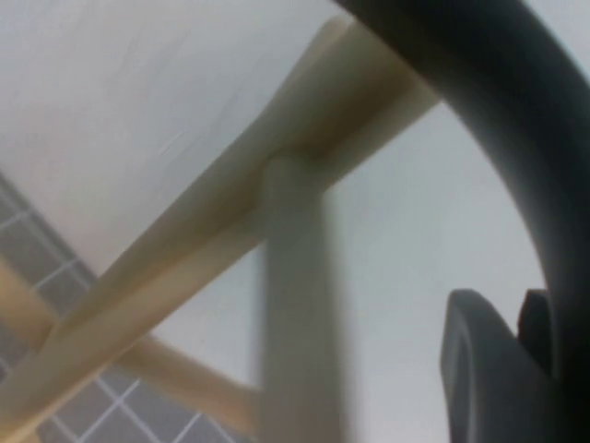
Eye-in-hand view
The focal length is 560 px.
The distance from the camera to the spot at [584, 419] is 7.4 cm.
The spot at [491, 370] and the spot at [568, 386] sit about 1.1 cm from each other.
The z-distance from the camera to the spot at [495, 416] is 7.1 cm.
In camera coordinates, the spot at [518, 369] has a depth of 8.4 cm.
The photo places the spot at [491, 370] at a depth of 8.4 cm.
From the viewpoint of this photo, the spot at [523, 353] is 8.9 cm away.
